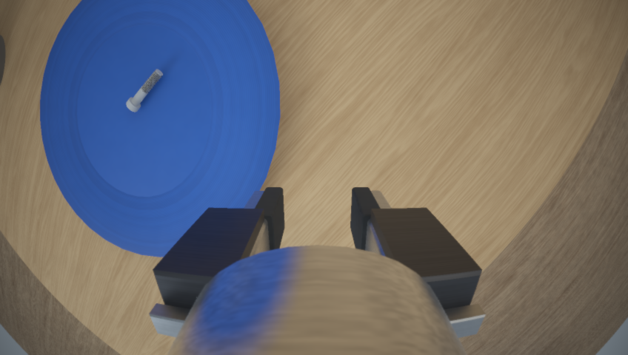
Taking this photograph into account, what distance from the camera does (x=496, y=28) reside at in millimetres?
178

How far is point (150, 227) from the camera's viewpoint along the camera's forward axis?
21.7 cm

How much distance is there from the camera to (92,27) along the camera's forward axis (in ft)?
0.549

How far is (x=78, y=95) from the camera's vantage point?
19.0cm

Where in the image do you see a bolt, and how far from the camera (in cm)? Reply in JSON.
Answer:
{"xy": [144, 91], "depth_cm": 18.3}

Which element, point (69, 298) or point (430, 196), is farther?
point (69, 298)

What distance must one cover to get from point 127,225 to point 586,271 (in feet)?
7.891

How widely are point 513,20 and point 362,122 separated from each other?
0.575 feet

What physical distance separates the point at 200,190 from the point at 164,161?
41 millimetres

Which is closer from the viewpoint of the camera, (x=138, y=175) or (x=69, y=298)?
(x=138, y=175)

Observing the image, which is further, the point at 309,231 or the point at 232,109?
the point at 309,231

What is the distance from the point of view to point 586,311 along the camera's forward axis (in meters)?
1.336

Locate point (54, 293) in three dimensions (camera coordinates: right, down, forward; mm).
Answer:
(-400, 178, 268)

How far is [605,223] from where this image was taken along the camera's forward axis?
110.1 cm

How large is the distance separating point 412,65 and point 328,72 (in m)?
0.065

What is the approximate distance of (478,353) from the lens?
134.4 cm

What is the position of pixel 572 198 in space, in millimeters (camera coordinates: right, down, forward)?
(1410, 115, 1047)

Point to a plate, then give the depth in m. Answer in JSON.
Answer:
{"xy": [175, 126], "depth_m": 0.200}

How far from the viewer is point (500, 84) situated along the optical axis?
192 mm
